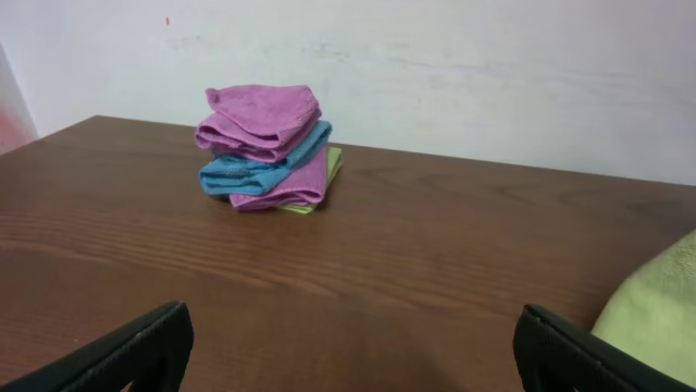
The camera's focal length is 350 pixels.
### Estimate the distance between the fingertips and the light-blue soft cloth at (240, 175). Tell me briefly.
About 33.9 cm.

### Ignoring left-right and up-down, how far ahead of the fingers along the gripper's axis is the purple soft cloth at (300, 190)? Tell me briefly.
Still 29.9 cm.

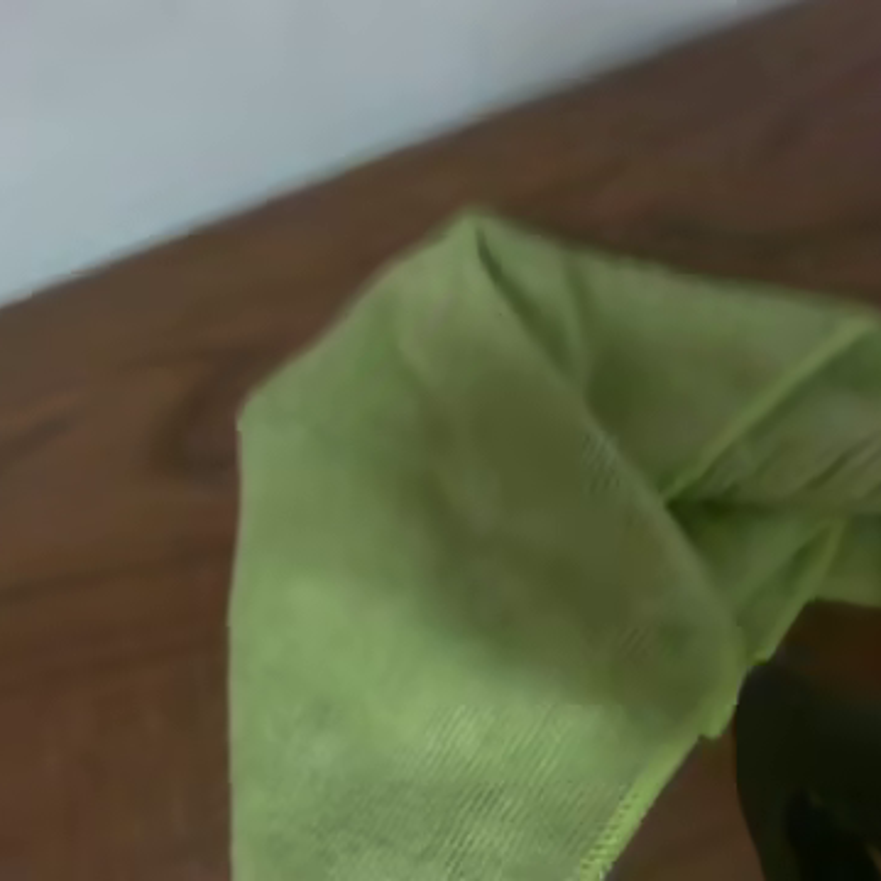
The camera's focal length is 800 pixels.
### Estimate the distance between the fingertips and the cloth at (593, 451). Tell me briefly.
About 10.4 cm.

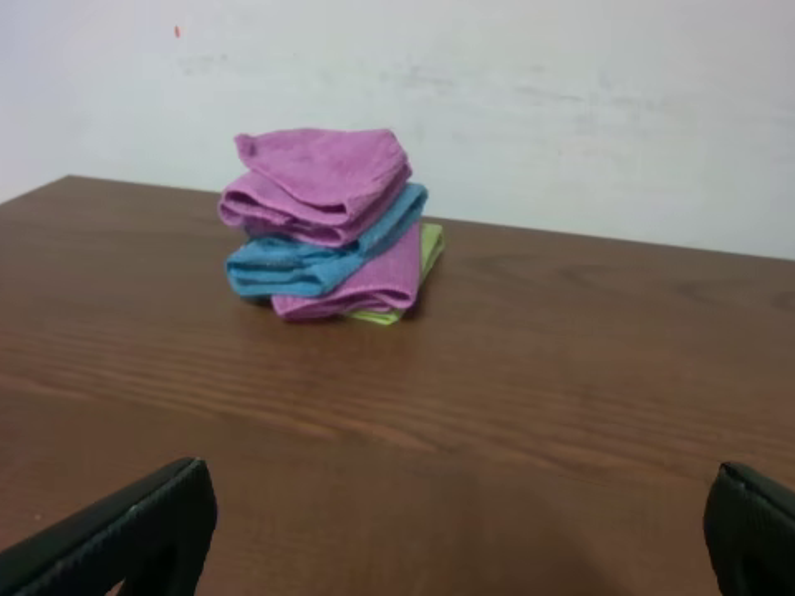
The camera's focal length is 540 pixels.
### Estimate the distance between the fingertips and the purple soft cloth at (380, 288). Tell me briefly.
About 32.0 cm.

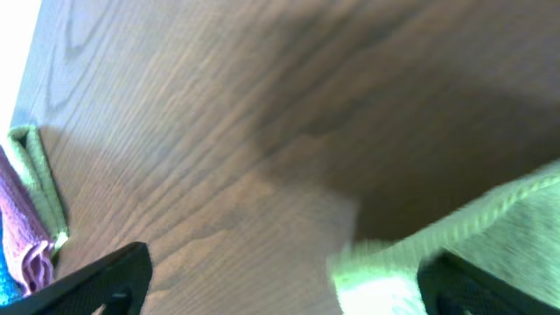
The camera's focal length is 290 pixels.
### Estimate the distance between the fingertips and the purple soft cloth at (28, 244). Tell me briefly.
About 31.5 cm.

